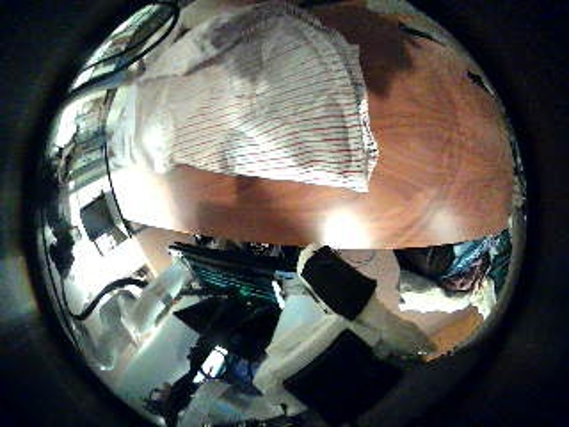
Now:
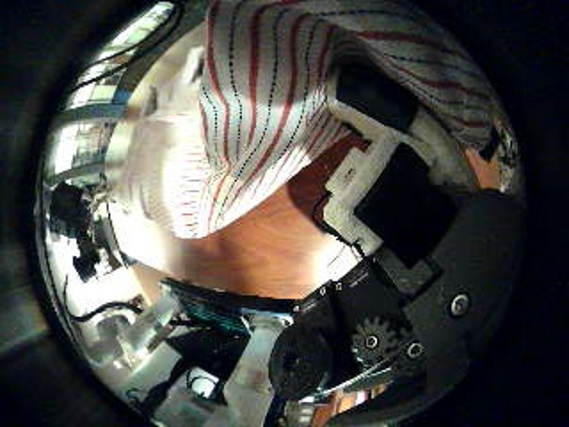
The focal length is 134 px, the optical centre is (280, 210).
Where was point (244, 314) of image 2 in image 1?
[277, 278]
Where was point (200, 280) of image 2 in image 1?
[231, 234]
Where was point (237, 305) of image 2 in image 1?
[268, 267]
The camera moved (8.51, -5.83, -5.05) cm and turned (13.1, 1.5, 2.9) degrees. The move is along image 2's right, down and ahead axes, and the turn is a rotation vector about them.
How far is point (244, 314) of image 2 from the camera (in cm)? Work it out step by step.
Match in image 1: (277, 278)
Lens distortion: too large to triangulate
Depth by eye ≈ 27.9 cm
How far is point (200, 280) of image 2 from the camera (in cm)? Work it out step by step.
Match in image 1: (231, 234)
Lens distortion: too large to triangulate
Depth by eye ≈ 21.7 cm
